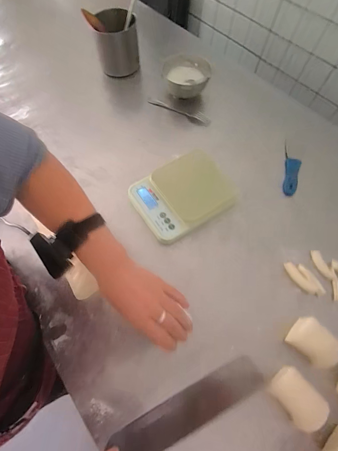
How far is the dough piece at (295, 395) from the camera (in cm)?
31.9
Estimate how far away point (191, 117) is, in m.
0.593
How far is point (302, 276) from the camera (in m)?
0.395
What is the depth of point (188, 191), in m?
0.463
